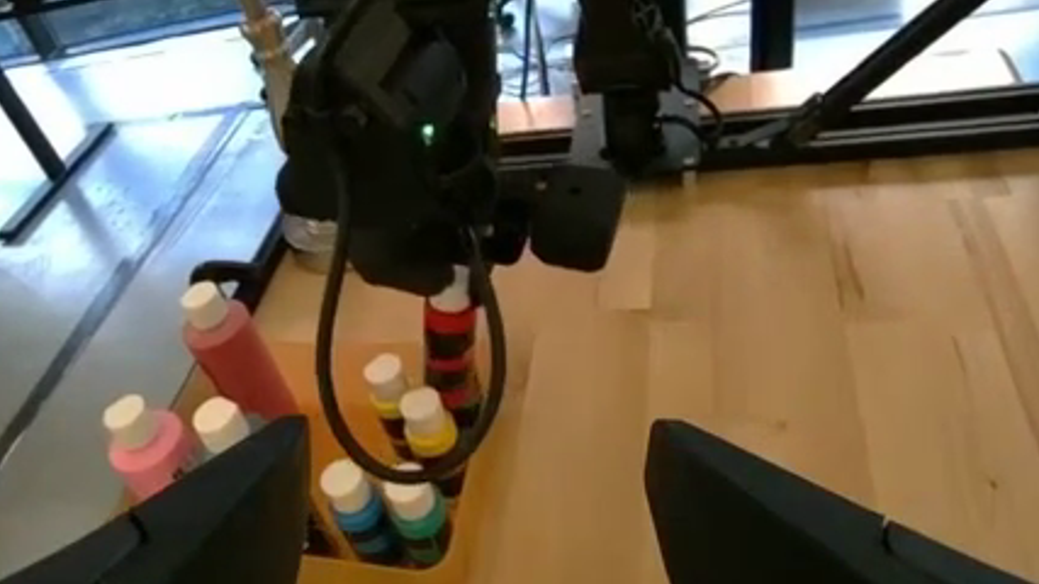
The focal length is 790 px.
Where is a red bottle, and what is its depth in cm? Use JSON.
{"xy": [227, 344], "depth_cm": 55.8}
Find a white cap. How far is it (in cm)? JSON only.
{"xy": [220, 424], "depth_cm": 45.7}
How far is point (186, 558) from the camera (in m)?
0.07
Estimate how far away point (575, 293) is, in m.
0.69
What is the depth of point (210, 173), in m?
2.87
